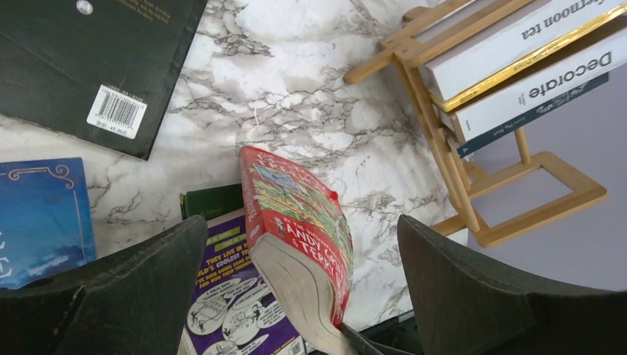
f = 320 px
1. If a robot sorting these two by position mixed up its rule and ordered them right-to-left instead of left-to-right, which comes first, the red cartoon book at <296, 225> or the black book at <95, 52>? Return JSON.
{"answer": "the red cartoon book"}
2. If objects were handed over in order from the top of the image to the bottom, which of the red cartoon book at <296, 225> or the black book at <95, 52> would be handed over last? Return JSON.
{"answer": "the red cartoon book"}
3. Facing the camera, which way do I nudge the red cartoon book at <296, 225> so it gets nearer the black book at <95, 52>, my left or right? Return JSON.
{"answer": "right"}
